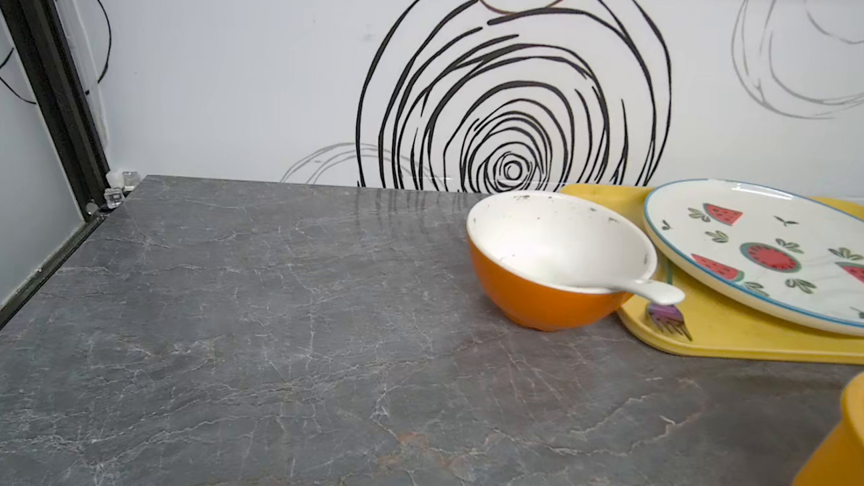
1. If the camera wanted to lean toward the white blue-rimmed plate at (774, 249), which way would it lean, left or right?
right
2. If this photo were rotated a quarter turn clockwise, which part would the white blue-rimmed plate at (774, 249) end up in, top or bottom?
bottom
